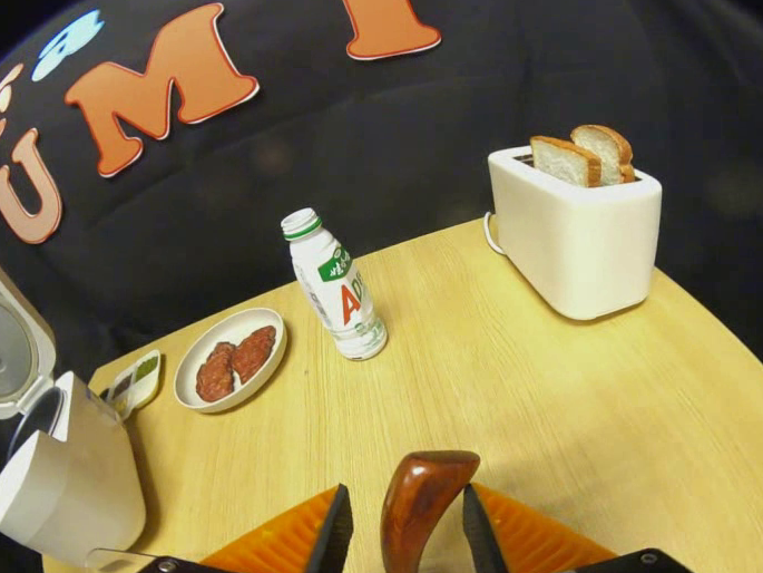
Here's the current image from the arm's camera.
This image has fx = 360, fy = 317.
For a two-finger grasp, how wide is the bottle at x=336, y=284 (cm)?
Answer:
5.9
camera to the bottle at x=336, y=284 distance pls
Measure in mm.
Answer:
345
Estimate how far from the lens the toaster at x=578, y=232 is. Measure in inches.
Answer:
10.7
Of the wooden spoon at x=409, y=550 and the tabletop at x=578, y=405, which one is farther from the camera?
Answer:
tabletop
